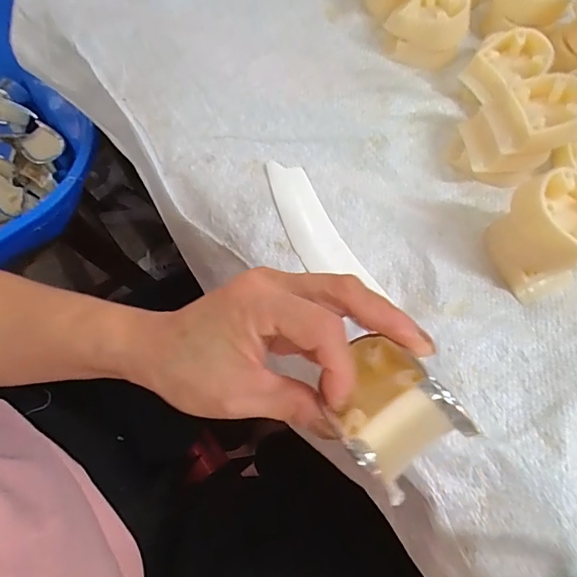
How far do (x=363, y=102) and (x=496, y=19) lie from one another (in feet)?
0.503

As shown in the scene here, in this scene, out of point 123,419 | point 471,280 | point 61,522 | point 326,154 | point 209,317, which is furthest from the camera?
point 123,419

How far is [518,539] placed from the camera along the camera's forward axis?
10.21 inches

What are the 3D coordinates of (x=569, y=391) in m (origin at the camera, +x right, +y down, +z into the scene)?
(0.179, 0.066, 0.287)

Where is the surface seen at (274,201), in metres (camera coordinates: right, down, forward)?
(-0.011, -0.066, 0.330)

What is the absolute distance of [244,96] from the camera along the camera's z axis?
0.351 m

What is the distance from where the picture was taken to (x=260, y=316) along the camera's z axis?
0.190m

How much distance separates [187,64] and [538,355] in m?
0.348

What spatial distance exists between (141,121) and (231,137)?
75 mm

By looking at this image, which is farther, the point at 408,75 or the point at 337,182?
the point at 408,75

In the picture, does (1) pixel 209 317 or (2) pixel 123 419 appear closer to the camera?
(1) pixel 209 317

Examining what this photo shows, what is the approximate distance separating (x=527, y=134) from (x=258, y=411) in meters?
0.250

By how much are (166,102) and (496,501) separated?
14.34 inches

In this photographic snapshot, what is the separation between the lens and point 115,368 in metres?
0.222

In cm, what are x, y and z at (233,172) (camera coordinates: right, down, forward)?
(-4.3, -9.0, 34.1)

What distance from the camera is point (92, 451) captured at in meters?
0.345

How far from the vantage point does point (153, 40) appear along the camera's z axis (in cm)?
36.8

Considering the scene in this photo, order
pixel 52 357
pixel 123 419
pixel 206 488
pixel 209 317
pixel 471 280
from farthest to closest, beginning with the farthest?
1. pixel 206 488
2. pixel 123 419
3. pixel 471 280
4. pixel 52 357
5. pixel 209 317

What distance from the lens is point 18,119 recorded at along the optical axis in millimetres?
568

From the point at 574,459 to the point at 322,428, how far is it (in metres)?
0.174

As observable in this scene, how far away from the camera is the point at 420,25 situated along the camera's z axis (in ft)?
1.154

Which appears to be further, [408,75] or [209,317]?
[408,75]

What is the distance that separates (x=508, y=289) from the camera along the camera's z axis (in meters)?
0.315
